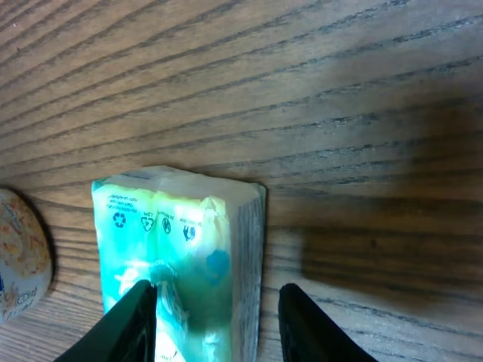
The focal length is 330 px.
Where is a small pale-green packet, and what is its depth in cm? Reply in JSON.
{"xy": [181, 219], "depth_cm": 8.8}
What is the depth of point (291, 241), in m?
0.104
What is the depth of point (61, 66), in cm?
13.2
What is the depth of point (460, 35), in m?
0.075
